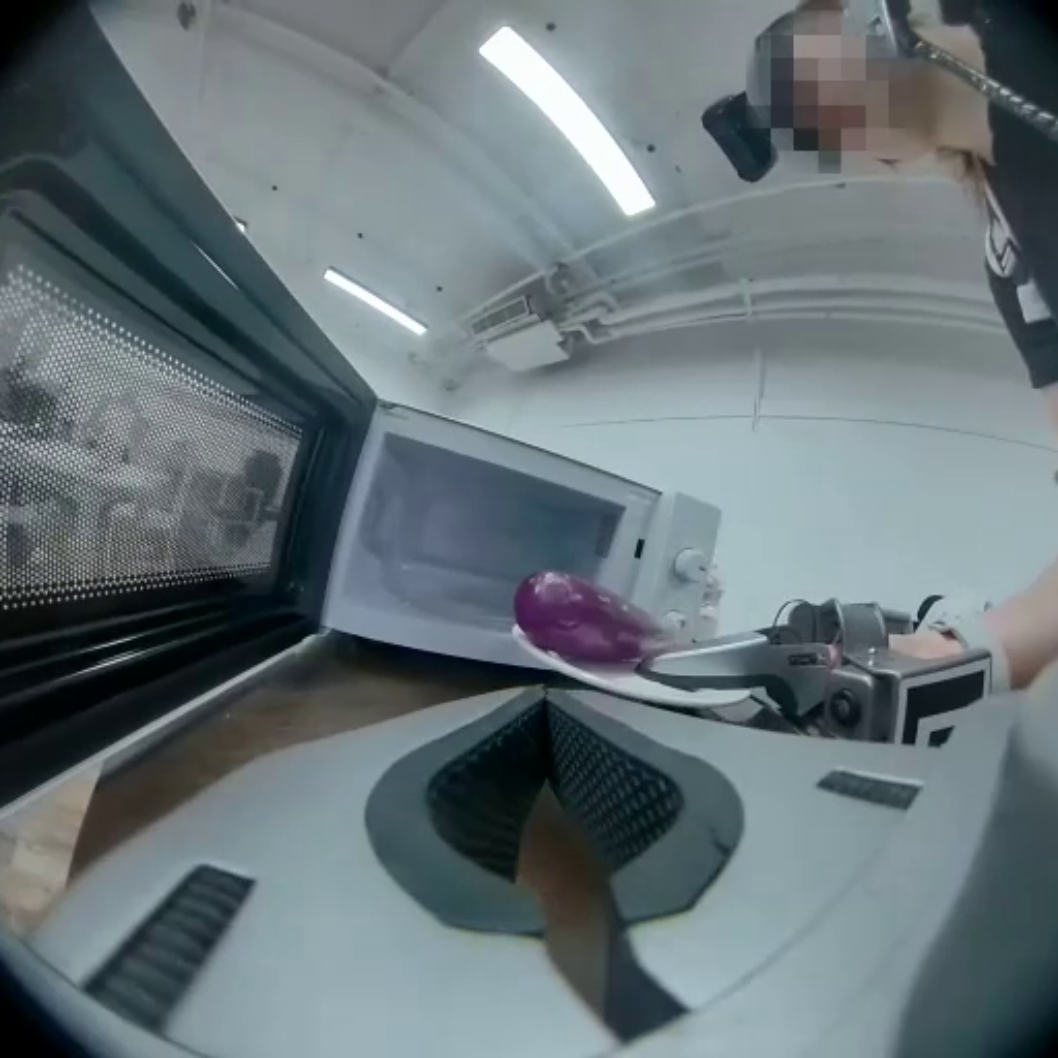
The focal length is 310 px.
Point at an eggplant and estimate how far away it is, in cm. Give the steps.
Pixel: (583, 618)
Edges: (570, 660), (602, 588)
Span in pixels = √((602 - 570)² + (660 - 588)²) = 79 px
True span ≈ 4.5 cm
Distance = focal length · true span / span in pixels = 310 · 4.5 / 79 = 17.7 cm
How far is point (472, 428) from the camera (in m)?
0.30
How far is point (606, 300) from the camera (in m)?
2.26
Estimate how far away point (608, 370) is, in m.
2.79
